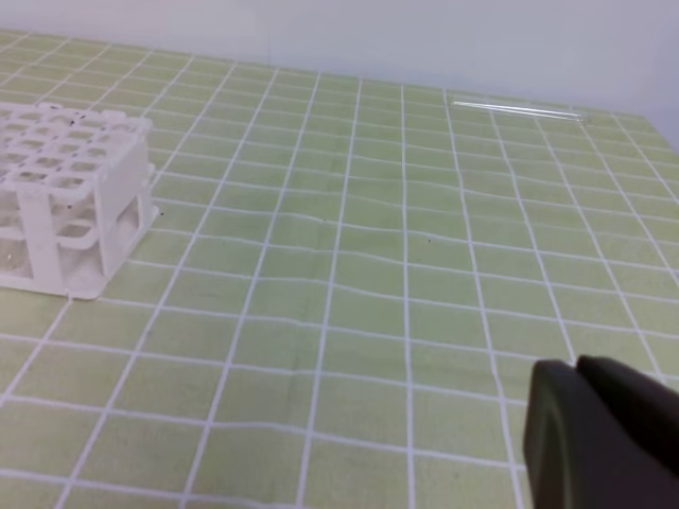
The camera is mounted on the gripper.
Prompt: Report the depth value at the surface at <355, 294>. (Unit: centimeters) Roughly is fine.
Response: That's 40 centimeters.

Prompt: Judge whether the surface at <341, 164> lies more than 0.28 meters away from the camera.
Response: yes

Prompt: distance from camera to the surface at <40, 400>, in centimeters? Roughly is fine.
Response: I'd estimate 30 centimeters.

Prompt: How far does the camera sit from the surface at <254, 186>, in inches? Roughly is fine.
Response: Estimated at 20 inches.

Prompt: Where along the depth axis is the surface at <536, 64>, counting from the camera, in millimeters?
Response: I'd estimate 730 millimeters.

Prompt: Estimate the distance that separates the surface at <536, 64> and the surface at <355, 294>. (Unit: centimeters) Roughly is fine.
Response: About 47 centimeters apart.

